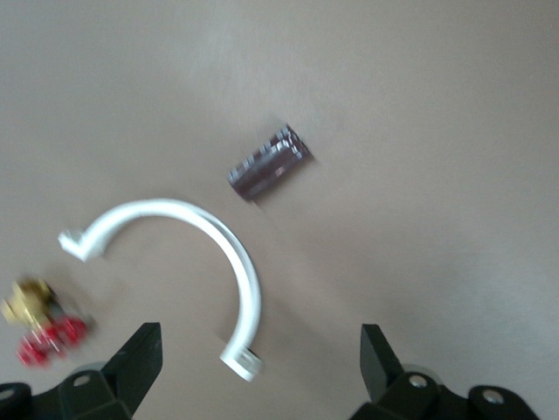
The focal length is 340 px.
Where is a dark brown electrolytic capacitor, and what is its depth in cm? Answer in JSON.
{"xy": [276, 157], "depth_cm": 25.3}
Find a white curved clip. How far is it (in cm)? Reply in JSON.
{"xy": [88, 244], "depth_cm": 28.5}
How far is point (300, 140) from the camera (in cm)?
26.2
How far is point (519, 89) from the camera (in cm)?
24.1
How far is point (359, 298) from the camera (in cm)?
27.6
